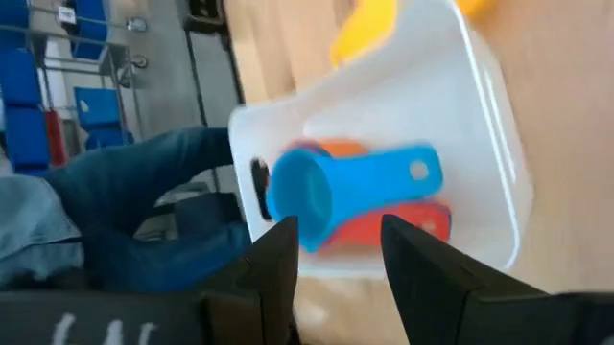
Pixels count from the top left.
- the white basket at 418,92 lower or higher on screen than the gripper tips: Higher.
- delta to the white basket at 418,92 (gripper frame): Right 6.5 cm, up 3.4 cm, forward 12.3 cm.
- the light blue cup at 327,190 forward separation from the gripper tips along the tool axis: 9.7 cm.
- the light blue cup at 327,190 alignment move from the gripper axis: Right 0.2 cm, down 2.8 cm.
